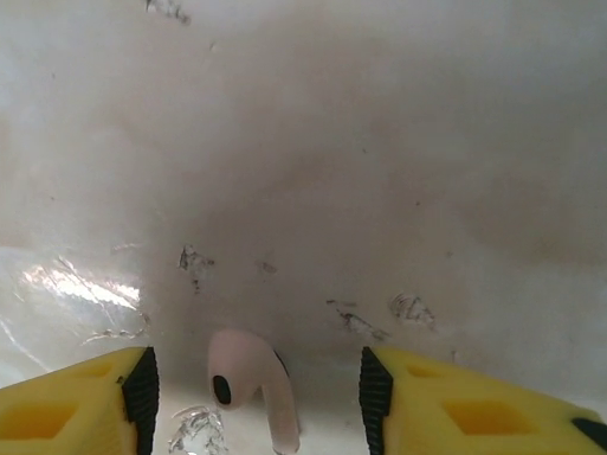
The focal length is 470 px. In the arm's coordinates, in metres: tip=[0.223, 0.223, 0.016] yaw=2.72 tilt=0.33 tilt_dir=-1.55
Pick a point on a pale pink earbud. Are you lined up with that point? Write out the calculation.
Pale pink earbud: pixel (252, 379)
Where the gripper would land: (265, 351)
Offset right in the image: about -0.004 m
Offset up in the image: about -0.006 m
Image right, in the arm's axes = (cos(yaw), sin(yaw)) = (cos(2.72), sin(2.72)) = (-0.912, 0.409)
Image up, in the arm's axes = (-sin(yaw), cos(yaw)) = (-0.409, -0.912)
Move = offset right * image right + offset up * image up = -0.004 * (-0.912, 0.409) + (-0.006) * (-0.409, -0.912) = (0.006, 0.004) m
Target = tip + move = (0.223, 0.223) + (0.006, 0.004) = (0.229, 0.227) m
Length of the move = sqrt(0.006^2 + 0.004^2) = 0.007 m
Lined up (within 0.02 m)? 0.007 < 0.02, so yes
